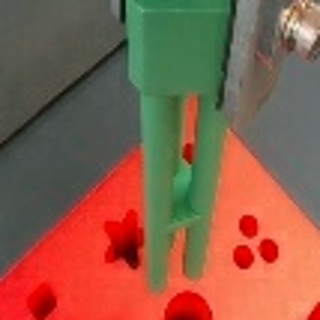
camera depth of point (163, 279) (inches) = 9.1
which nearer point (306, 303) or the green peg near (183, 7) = green peg near (183, 7)
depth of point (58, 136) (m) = 0.450
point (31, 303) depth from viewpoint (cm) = 33.9
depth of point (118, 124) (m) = 0.456
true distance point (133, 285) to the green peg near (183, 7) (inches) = 9.3
